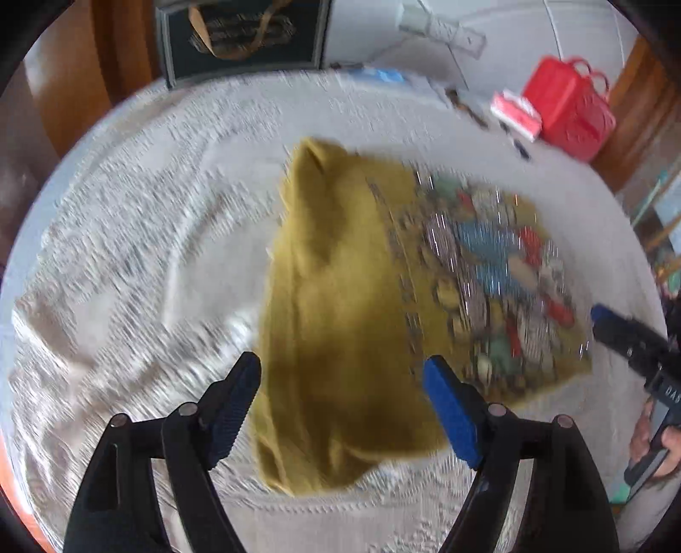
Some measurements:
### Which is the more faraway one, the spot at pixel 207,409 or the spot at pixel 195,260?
spot at pixel 195,260

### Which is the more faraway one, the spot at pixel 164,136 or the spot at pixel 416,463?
spot at pixel 164,136

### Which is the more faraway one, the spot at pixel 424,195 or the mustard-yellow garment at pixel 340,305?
spot at pixel 424,195

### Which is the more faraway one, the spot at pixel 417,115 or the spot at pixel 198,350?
spot at pixel 417,115

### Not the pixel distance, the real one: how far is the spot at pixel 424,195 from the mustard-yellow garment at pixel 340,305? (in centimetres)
11.7

